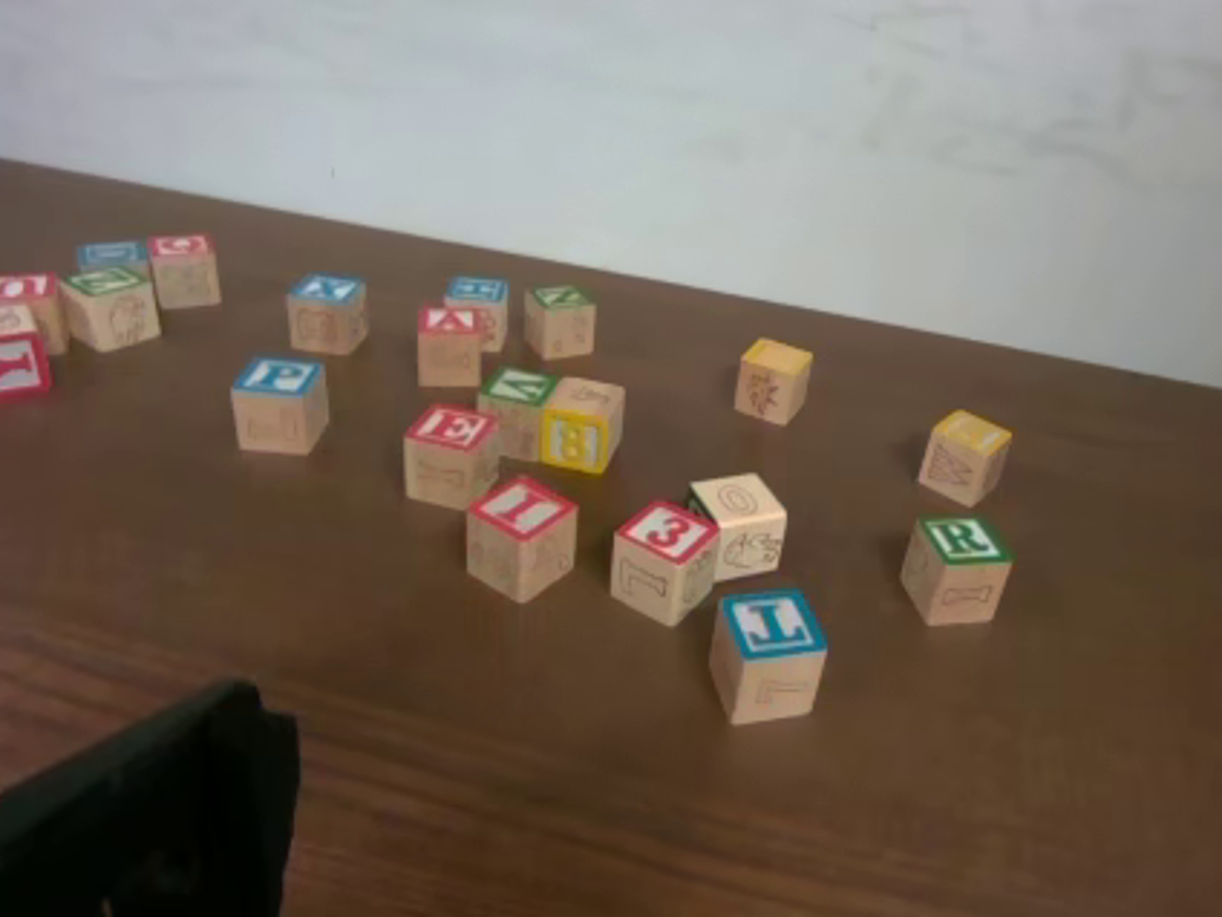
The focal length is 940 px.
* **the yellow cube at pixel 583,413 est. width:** 3.5 cm
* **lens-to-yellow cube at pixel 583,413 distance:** 42.0 cm
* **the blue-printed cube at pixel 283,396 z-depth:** 39.6 cm
